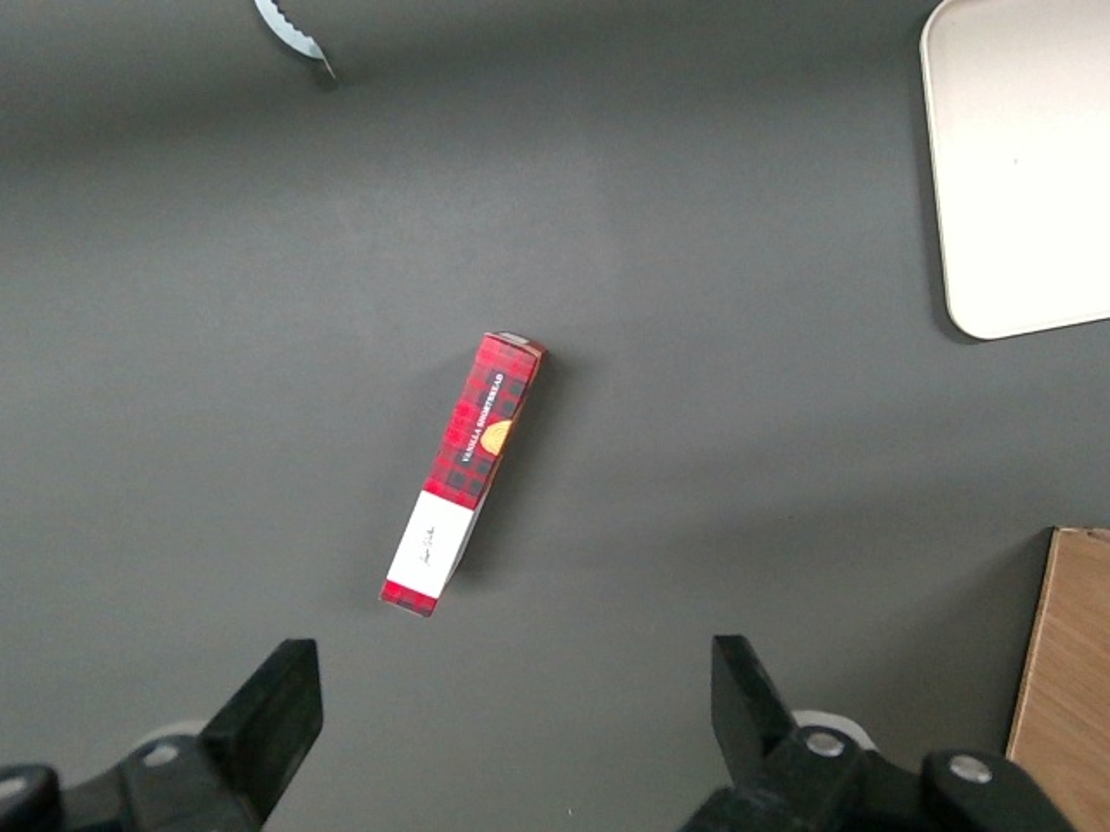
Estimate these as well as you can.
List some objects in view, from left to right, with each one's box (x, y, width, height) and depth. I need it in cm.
red plaid box: [382, 333, 164, 284]; 49.4 cm
white tray: [921, 0, 189, 338]; 52.2 cm
brown wooden box: [1008, 529, 102, 303]; 54.4 cm

